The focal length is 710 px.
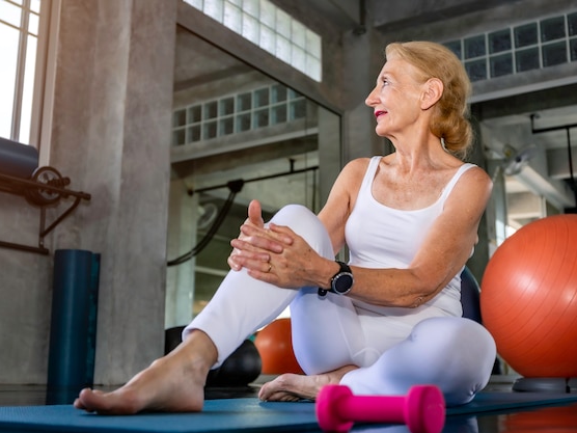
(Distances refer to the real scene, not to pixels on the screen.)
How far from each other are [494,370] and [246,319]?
4.68m

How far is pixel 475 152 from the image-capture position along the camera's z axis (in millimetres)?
6358

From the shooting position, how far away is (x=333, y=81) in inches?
254

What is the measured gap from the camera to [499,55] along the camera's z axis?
6003mm

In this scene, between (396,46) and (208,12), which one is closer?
(396,46)

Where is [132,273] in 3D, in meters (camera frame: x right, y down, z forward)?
(-0.85, 0.31, 3.86)

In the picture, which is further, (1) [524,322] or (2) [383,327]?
(1) [524,322]

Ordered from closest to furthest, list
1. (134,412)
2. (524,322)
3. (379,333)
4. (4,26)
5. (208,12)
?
1. (134,412)
2. (379,333)
3. (524,322)
4. (4,26)
5. (208,12)

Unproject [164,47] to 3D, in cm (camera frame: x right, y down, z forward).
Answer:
(-75, -103, 433)

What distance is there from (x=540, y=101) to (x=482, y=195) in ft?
15.4

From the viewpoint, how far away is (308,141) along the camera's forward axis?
246 inches

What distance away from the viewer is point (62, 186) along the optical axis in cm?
363

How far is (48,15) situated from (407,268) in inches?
128

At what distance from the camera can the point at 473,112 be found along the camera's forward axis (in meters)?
6.31

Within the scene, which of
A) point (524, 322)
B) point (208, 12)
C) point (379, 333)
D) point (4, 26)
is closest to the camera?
point (379, 333)

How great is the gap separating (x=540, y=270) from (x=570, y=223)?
29cm

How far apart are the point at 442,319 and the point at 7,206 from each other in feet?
9.17

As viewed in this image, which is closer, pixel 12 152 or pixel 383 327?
pixel 383 327

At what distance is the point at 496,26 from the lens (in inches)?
235

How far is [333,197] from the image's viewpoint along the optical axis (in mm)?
1824

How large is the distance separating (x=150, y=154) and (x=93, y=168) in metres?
0.33

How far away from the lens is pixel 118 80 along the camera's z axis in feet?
13.3

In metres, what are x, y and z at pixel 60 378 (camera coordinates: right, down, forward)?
(-1.09, 0.78, 3.42)
